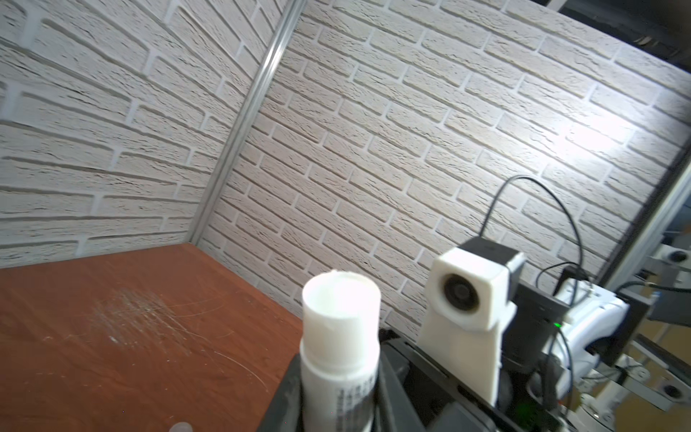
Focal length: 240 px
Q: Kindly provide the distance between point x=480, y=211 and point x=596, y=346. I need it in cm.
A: Going straight from point x=480, y=211 to point x=596, y=346 covers 34.1 cm.
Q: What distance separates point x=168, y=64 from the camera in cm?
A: The camera is separated from point x=168, y=64 by 48.1 cm.
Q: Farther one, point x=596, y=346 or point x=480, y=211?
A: As for point x=596, y=346 and point x=480, y=211, the farther away is point x=480, y=211.
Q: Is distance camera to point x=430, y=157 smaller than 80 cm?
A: yep
